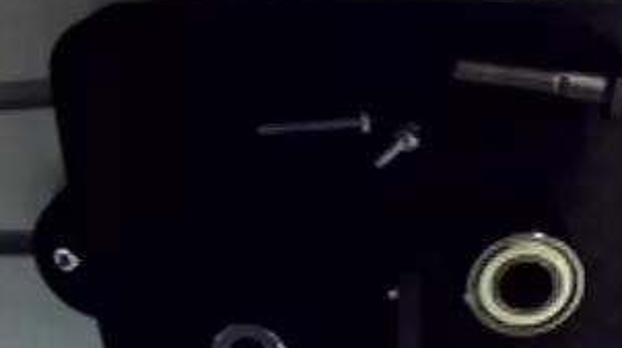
Q1. Judge whether the spot at (538, 91) lies more than 79 mm away from the camera.
A1. Yes

Q2. What's the range from the camera to the spot at (58, 136)? In millimetres, please.
A2. Maybe 210 mm.

Q3. how far away is the spot at (1, 3) from the camera in this shot
In millimetres, please.
A3. About 217 mm from the camera.

Q4. For this image, determine the depth of the spot at (73, 252). In millimetres, please.
A4. It's roughly 236 mm from the lens.

